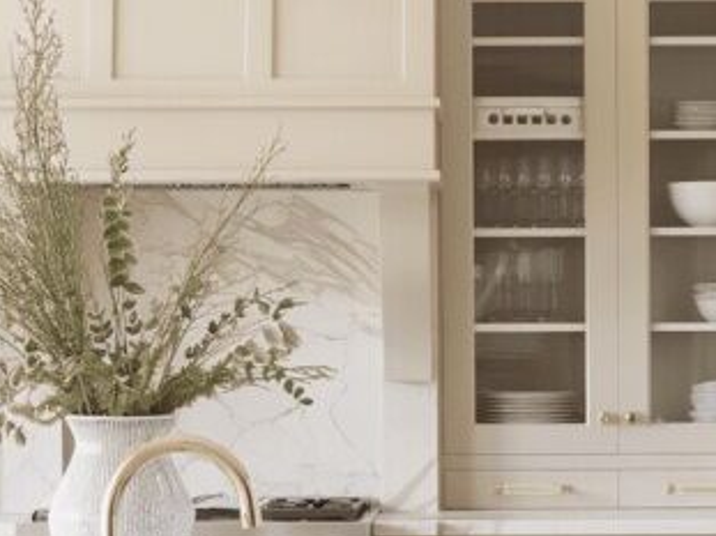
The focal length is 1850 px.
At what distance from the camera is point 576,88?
4.63m

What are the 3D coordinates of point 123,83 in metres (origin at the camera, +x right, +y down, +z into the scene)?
(-0.54, -0.43, 4.35)

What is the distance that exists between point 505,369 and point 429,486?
0.36 m

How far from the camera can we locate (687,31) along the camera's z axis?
4607mm

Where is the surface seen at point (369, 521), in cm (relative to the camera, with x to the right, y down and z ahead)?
(3, 59, 432)

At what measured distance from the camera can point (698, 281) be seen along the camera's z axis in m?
4.61

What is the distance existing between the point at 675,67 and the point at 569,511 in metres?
1.15

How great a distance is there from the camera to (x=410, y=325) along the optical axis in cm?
452

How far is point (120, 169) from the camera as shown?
2.78 metres

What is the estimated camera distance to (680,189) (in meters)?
4.59

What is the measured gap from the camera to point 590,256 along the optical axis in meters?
4.61

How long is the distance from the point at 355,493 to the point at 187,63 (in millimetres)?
1182

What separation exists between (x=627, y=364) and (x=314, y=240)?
857 millimetres

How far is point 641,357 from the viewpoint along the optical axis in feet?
15.1

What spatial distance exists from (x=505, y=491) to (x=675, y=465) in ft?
1.42

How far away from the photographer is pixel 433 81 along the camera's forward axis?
4306 mm

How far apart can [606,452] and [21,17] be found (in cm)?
178

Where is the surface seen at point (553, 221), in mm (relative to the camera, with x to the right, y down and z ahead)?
(494, -116, 4639)
